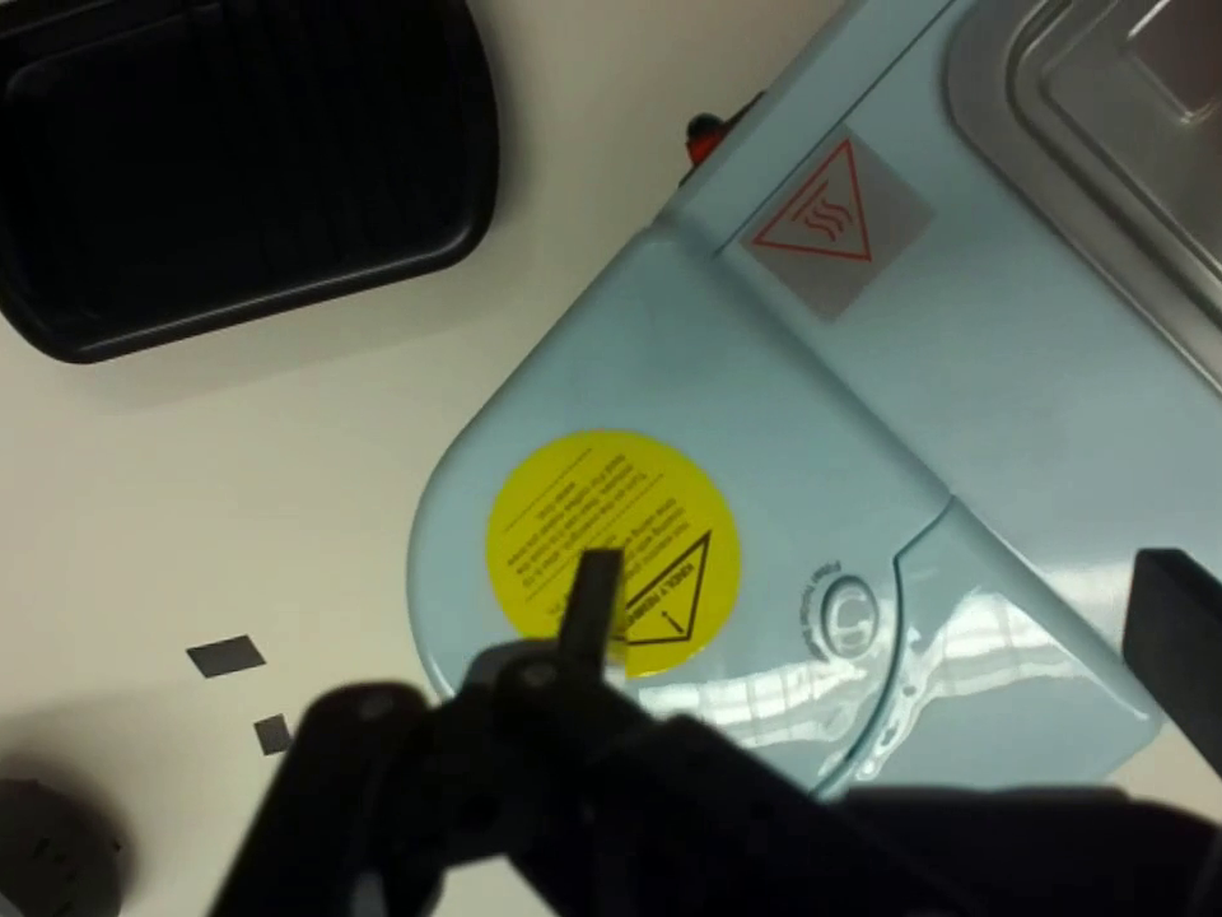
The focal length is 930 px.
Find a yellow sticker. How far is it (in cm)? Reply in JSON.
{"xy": [584, 522], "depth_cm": 23.1}
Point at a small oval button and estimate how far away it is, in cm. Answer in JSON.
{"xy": [850, 617], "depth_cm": 22.7}
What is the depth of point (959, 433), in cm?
22.0
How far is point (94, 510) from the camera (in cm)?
47.8
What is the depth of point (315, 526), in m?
0.47
